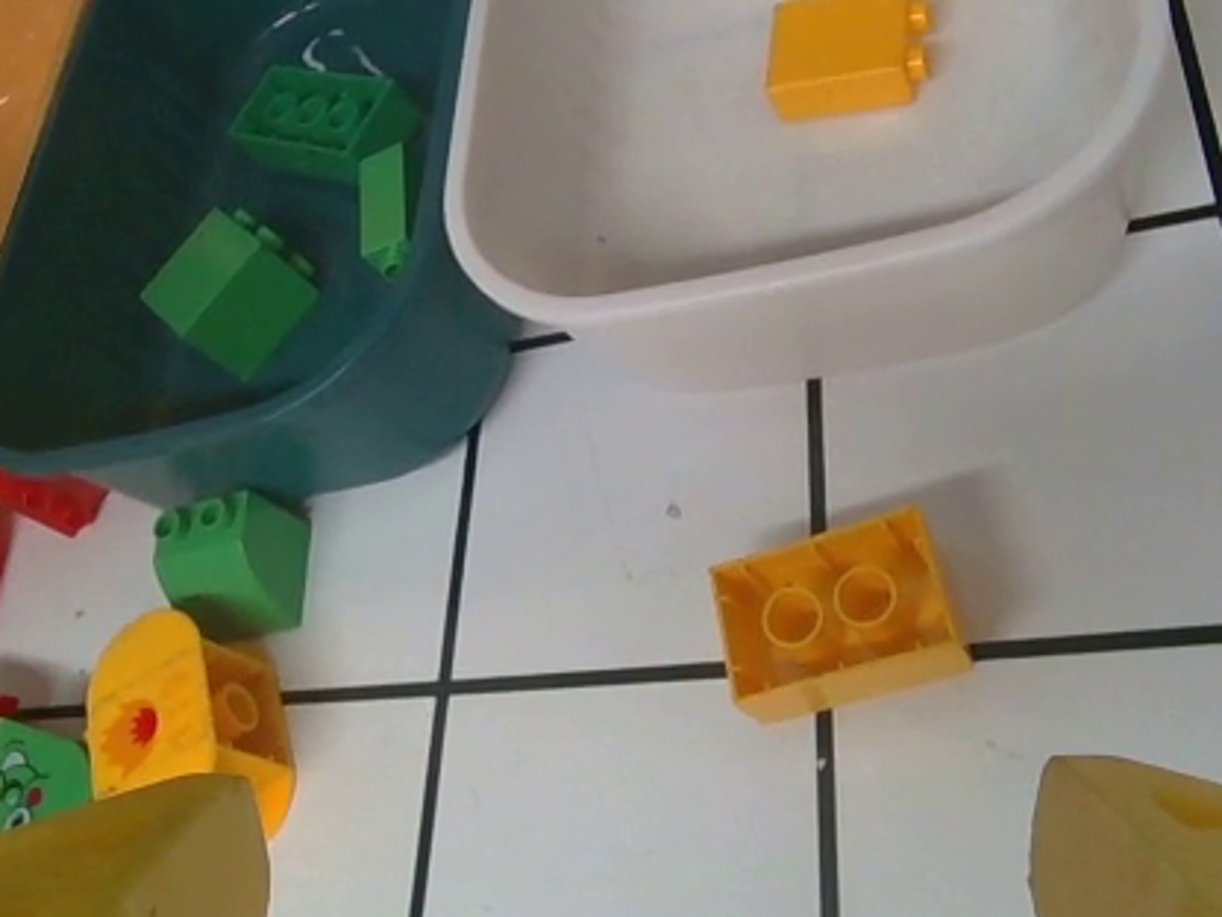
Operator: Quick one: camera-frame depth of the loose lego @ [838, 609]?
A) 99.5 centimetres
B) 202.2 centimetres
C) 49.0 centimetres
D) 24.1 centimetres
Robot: D)
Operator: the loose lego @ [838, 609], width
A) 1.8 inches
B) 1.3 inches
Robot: B)
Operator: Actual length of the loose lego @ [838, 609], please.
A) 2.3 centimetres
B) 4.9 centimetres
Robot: B)
